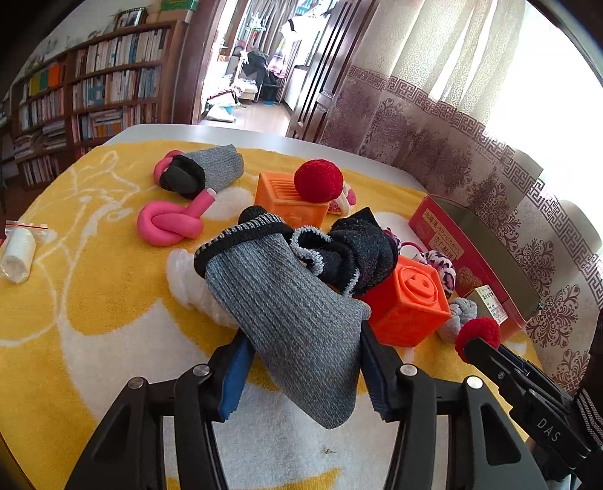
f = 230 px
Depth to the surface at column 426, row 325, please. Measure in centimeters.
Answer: Its depth is about 15.6 cm.
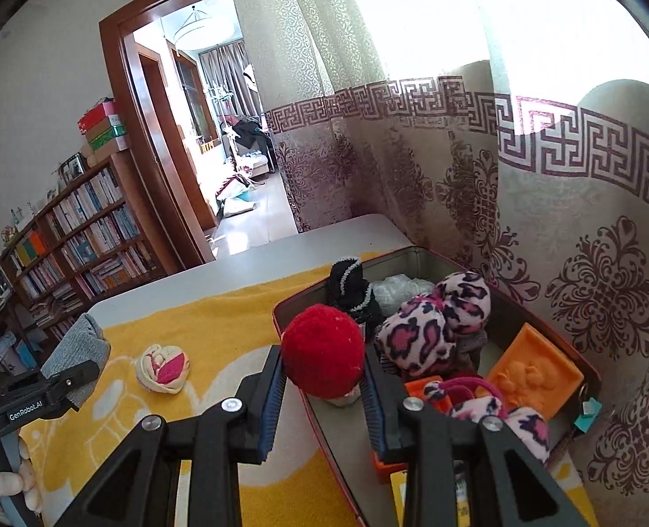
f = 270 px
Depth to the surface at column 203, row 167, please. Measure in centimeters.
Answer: Its depth is about 280.6 cm.
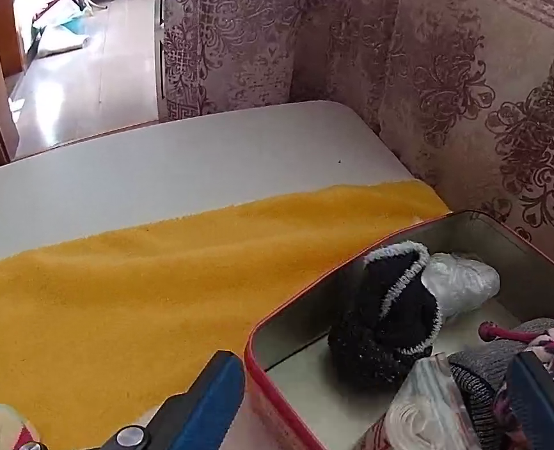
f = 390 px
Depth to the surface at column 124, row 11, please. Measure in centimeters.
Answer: Its depth is about 295.5 cm.
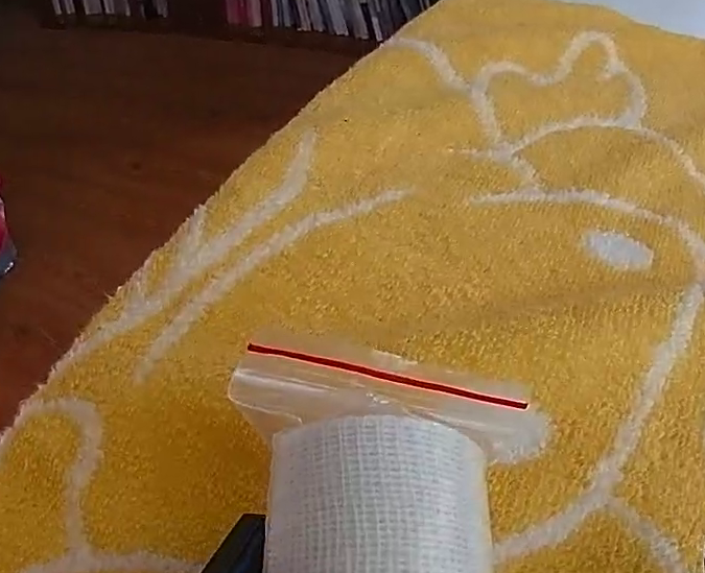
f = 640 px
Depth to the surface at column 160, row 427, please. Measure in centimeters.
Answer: Its depth is about 14.0 cm.
